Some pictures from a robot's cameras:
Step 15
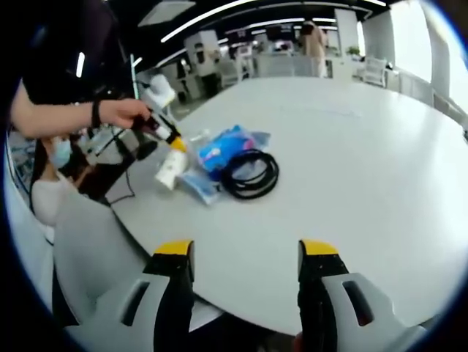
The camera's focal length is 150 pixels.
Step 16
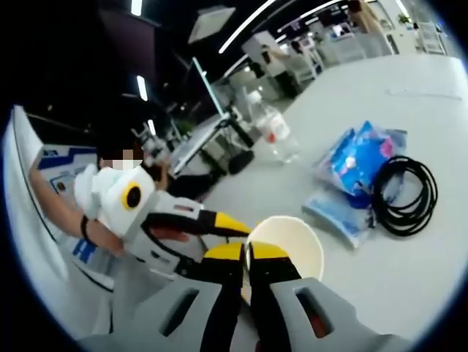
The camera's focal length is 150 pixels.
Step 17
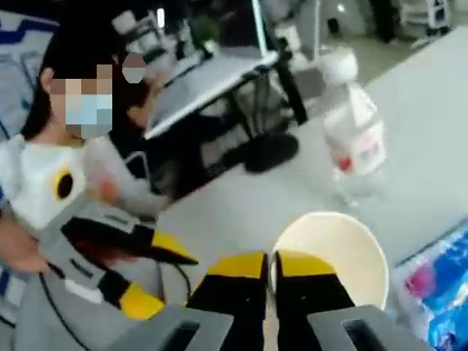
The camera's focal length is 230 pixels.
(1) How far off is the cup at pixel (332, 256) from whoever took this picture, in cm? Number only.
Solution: 11.8
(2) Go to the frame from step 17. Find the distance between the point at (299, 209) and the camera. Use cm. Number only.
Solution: 29.6
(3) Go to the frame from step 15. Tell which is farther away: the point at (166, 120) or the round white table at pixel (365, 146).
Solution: point at (166, 120)
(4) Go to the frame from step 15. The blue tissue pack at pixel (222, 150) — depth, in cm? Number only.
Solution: 34.6
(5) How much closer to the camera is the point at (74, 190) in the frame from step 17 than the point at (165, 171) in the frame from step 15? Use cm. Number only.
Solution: 12.9
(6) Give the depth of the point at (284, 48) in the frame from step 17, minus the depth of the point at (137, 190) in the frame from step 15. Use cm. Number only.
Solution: 11.2
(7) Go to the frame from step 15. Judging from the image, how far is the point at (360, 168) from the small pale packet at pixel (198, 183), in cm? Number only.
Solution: 33.2
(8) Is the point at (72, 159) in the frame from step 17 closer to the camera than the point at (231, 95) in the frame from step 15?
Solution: yep
